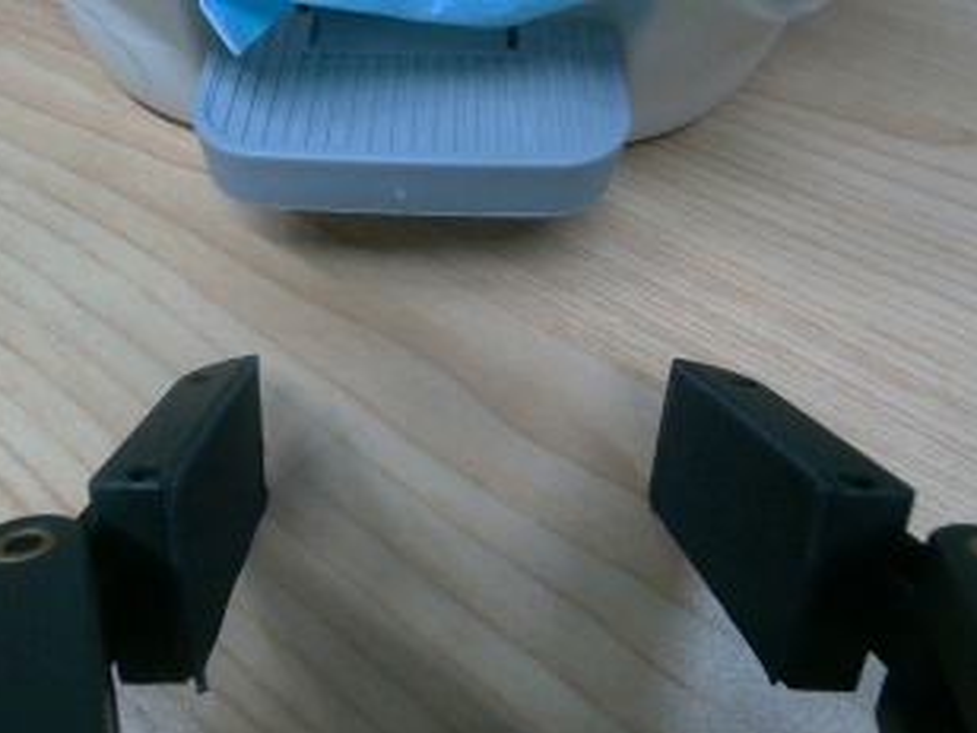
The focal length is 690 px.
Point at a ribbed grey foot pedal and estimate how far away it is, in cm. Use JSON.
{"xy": [372, 115], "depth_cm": 10.6}
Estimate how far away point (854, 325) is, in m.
0.123
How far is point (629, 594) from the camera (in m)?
0.100
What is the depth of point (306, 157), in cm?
10.2
